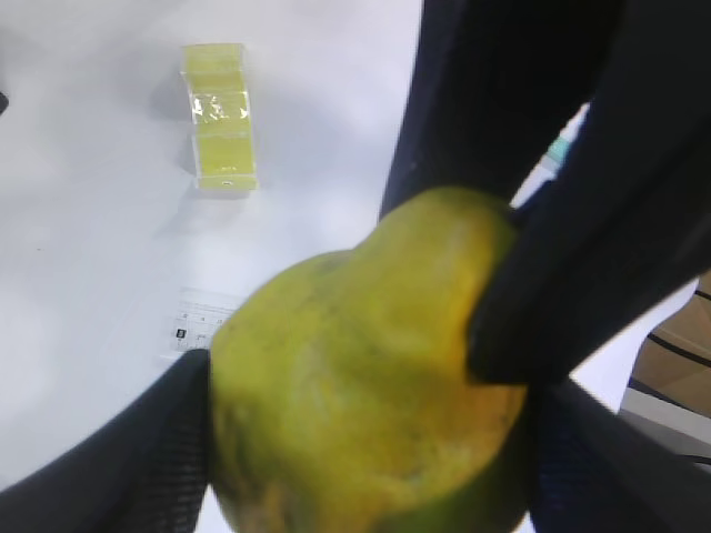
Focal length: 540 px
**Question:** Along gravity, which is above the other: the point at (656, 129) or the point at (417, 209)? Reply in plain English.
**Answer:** The point at (656, 129) is higher.

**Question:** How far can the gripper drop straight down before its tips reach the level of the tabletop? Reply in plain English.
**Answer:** I'd estimate 21.9 cm.

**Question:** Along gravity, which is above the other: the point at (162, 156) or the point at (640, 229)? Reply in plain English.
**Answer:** It's the point at (640, 229).

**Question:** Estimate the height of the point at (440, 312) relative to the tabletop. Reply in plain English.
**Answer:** It's 25.5 cm up.

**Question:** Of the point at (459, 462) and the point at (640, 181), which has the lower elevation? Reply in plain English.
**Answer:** It's the point at (459, 462).

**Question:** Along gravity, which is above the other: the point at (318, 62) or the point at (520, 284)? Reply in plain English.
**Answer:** It's the point at (520, 284).

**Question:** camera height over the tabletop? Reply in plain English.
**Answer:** It's 34.3 cm up.

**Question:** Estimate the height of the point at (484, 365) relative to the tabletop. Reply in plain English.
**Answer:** Its height is 25.5 cm.

